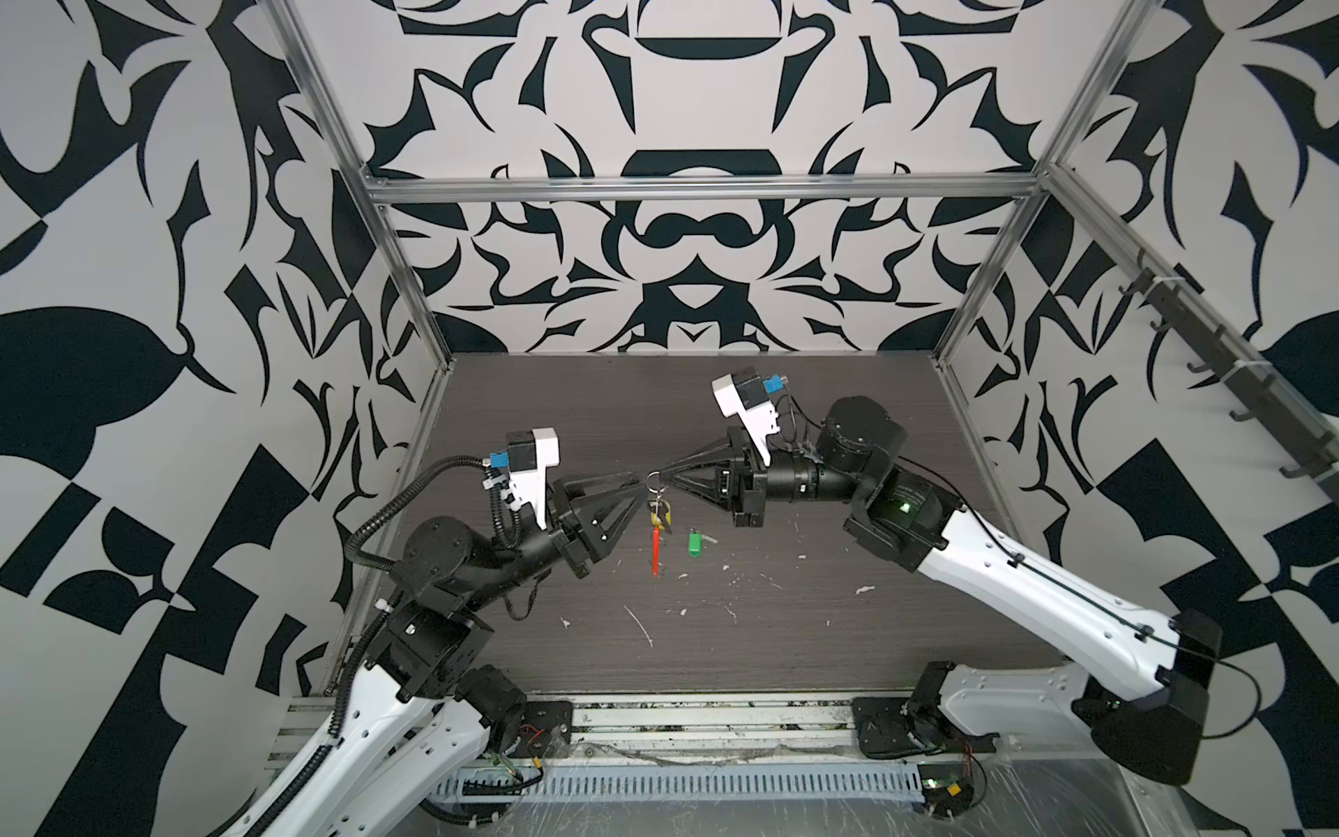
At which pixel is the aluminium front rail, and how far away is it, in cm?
(662, 725), 76.1 cm
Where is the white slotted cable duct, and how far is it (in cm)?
(449, 781), 71.6 cm
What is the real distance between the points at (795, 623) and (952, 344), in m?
0.765
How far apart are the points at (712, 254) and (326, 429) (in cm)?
77.0
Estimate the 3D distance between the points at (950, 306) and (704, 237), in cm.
57.8
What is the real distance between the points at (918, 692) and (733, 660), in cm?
26.0
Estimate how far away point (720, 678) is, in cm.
80.0
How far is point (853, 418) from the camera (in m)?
0.475
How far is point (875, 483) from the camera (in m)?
0.485
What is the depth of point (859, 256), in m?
1.086
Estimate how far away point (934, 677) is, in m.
0.674
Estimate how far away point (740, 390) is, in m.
0.494
